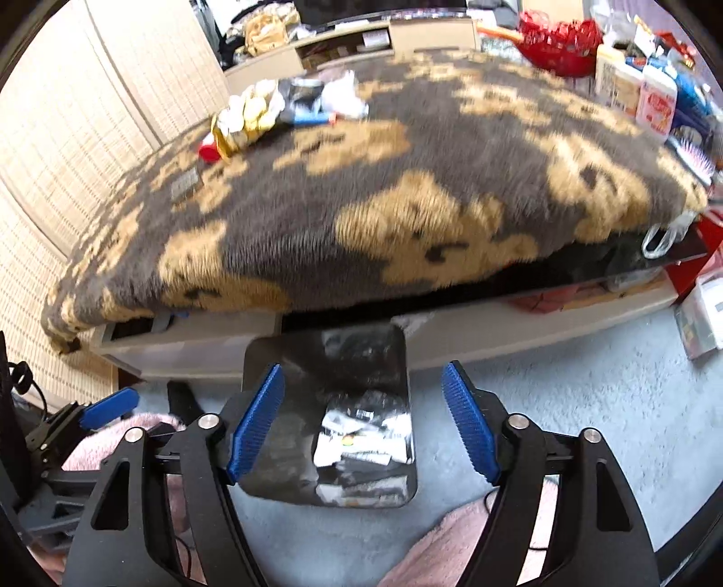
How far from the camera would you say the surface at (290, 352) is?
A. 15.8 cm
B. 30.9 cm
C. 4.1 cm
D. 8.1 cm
B
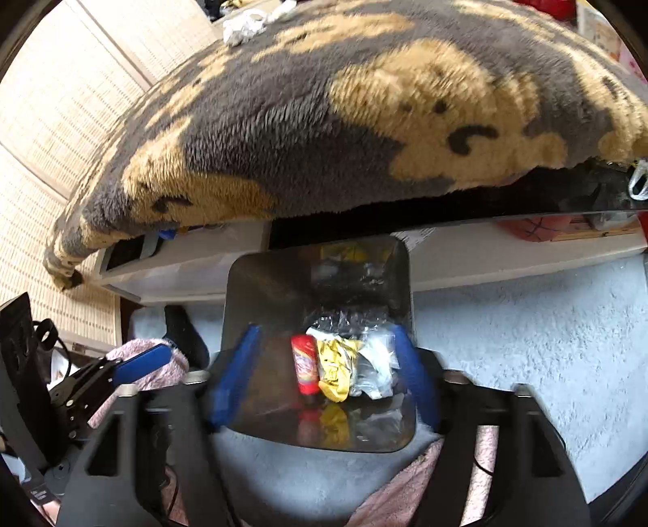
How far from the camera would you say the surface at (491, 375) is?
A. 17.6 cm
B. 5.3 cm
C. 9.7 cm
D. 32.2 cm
D
